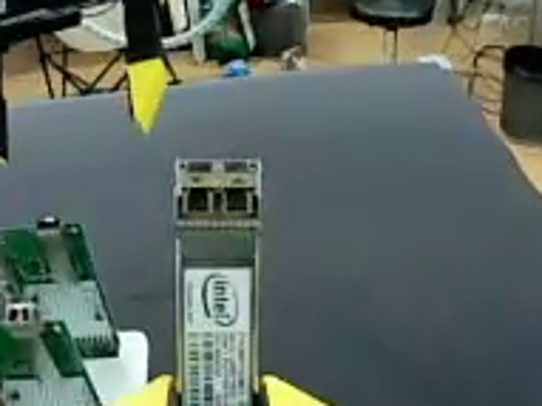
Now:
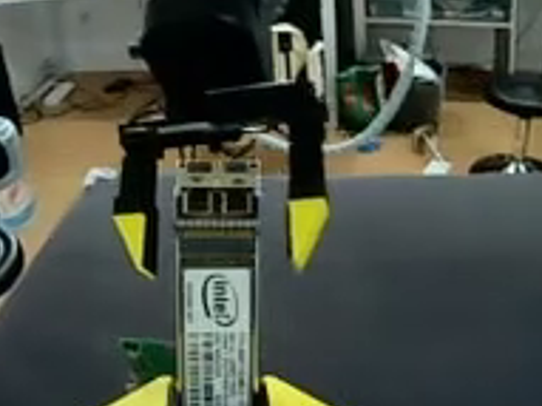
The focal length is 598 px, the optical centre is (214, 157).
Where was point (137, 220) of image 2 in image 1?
out of view
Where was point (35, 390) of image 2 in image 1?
out of view
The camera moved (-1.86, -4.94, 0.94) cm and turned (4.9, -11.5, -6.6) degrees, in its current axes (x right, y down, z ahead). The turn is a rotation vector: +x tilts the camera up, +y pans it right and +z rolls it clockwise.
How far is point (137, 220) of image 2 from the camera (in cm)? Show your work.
Match in image 1: out of view, so can't triangulate
Depth ≈ 35.6 cm
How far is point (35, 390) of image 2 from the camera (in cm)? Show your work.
Match in image 1: out of view, so can't triangulate
Depth ≈ 50.6 cm
